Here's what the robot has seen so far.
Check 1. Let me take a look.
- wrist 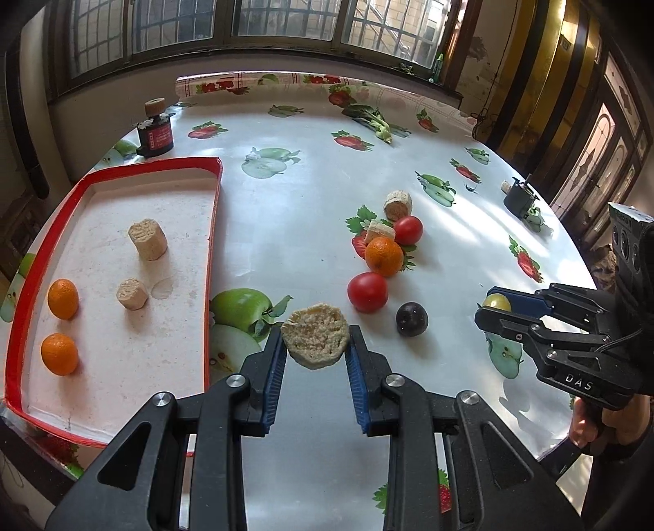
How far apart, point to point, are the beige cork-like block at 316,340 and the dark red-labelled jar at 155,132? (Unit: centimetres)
approximately 39.1cm
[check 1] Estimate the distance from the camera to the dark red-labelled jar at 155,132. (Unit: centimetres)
approximately 29.0cm
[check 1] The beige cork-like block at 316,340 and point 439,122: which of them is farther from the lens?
point 439,122
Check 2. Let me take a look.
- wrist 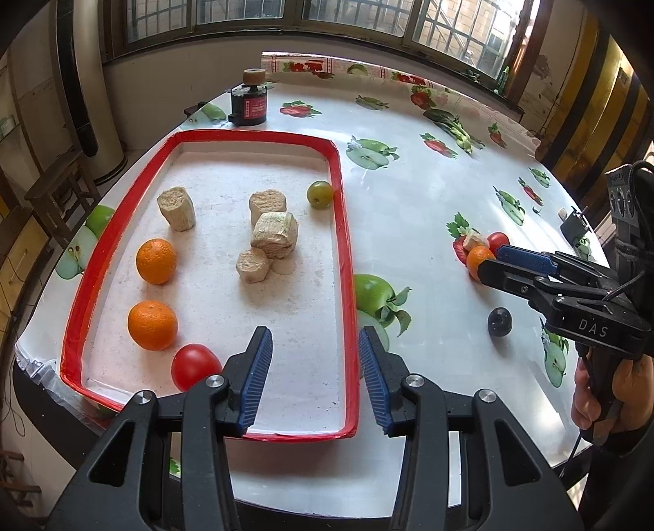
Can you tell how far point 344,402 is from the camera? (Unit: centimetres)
approximately 15.1cm
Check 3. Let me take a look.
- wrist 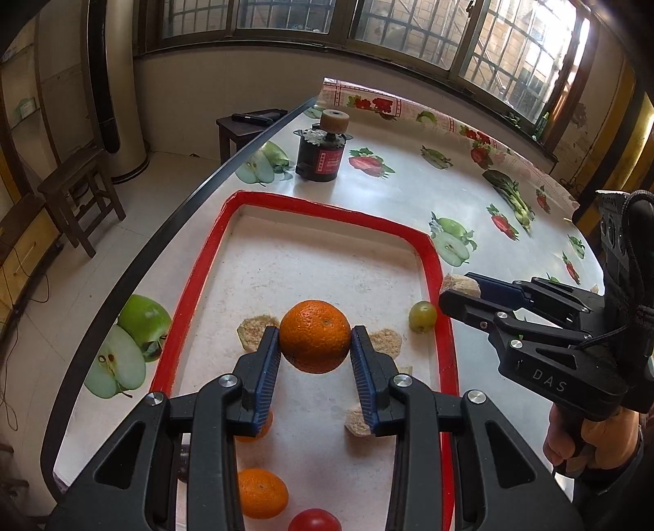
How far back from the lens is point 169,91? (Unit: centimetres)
approximately 116.4cm
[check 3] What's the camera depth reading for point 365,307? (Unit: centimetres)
approximately 21.3cm
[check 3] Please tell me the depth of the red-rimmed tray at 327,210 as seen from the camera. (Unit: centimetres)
approximately 23.8cm
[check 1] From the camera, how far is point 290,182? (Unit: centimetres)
approximately 30.4cm
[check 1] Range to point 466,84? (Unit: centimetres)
approximately 98.3cm
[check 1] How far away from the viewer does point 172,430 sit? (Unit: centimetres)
approximately 5.5cm
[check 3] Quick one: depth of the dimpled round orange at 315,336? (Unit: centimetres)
approximately 10.7cm
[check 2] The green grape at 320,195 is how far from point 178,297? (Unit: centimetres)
approximately 15.4cm
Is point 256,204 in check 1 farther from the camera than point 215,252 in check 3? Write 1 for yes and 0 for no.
1
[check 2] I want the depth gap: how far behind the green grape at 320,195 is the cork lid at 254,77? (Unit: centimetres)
approximately 5.1cm
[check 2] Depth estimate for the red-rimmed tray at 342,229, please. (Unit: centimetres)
approximately 20.6cm
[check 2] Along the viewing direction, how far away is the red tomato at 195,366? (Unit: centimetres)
approximately 12.6cm
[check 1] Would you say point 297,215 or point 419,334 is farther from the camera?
point 297,215
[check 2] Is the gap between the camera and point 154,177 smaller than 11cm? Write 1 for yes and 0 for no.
0
